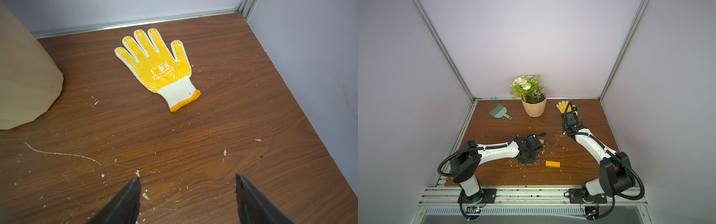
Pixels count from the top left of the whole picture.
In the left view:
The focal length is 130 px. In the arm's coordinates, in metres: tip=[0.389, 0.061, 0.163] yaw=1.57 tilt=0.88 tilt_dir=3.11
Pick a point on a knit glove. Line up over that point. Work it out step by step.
Knit glove: pixel (155, 66)
Where the gripper would land: (182, 177)
Error right in the image ≈ -0.066 m
Error up in the image ≈ 0.220 m
Image right, in the arm's axes = (cos(yaw), sin(yaw)) = (cos(1.57), sin(1.57)) = (0.001, 1.000)
Image up, in the arm's axes = (-sin(yaw), cos(yaw)) = (-1.000, 0.001)
Move = error right · image right + error up · image up = -0.066 · (0.001, 1.000) + 0.220 · (-1.000, 0.001) = (-0.220, -0.066) m
Target = tip + move = (0.389, 0.061) + (-0.220, -0.066) = (0.169, -0.005) m
Distance to move = √((-0.220)² + (-0.066)²) = 0.230 m
Lined up already (within 0.02 m)? 0.230 ≥ 0.02, so no
